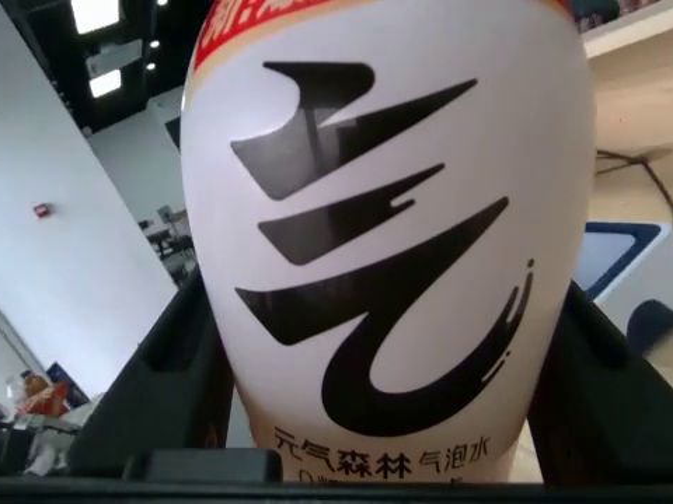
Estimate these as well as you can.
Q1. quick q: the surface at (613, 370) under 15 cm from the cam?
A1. yes

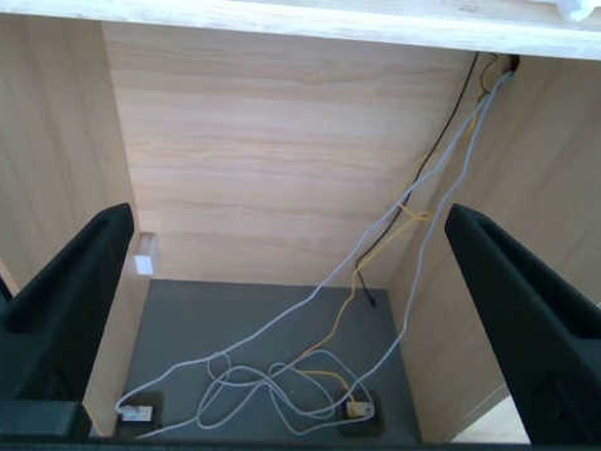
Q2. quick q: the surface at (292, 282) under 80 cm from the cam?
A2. no

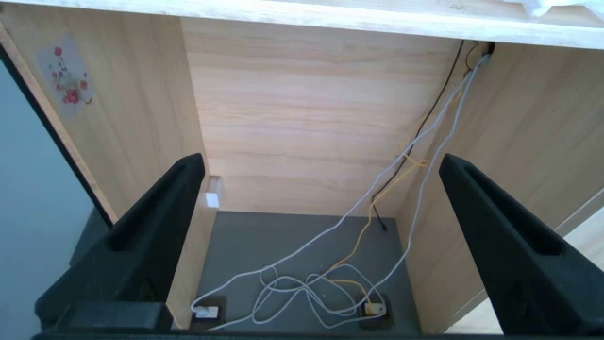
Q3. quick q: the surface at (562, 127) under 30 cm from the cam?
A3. no

